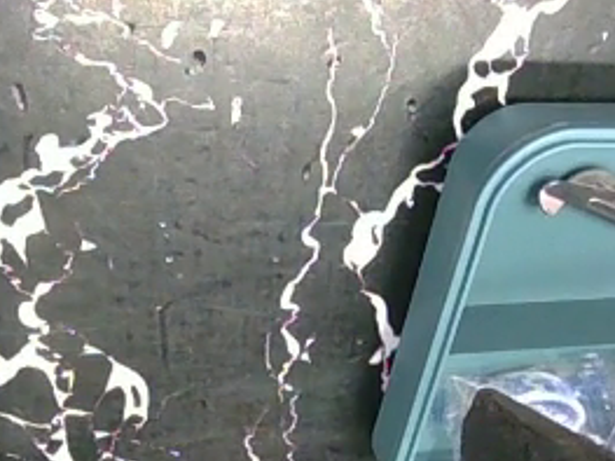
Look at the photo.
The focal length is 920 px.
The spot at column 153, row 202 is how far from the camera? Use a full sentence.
The depth at the spot at column 153, row 202 is 25.5 cm.
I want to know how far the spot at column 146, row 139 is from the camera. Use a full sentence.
From the viewpoint of this photo, the spot at column 146, row 139 is 24.4 cm away.
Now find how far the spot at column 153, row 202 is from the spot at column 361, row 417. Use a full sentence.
The straight-line distance between the spot at column 361, row 417 and the spot at column 153, row 202 is 12.3 cm.
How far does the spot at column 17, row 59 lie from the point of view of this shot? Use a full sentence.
In camera coordinates, the spot at column 17, row 59 has a depth of 22.1 cm.
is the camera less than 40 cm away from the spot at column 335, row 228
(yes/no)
Yes.
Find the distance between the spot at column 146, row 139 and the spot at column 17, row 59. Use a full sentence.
The vector from the spot at column 146, row 139 to the spot at column 17, row 59 has a length of 4.0 cm.
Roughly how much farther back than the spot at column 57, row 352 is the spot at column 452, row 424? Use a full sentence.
The distance from the camera to the spot at column 452, row 424 exceeds that to the spot at column 57, row 352 by 5.4 cm.
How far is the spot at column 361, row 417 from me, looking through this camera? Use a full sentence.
In camera coordinates, the spot at column 361, row 417 has a depth of 33.0 cm.
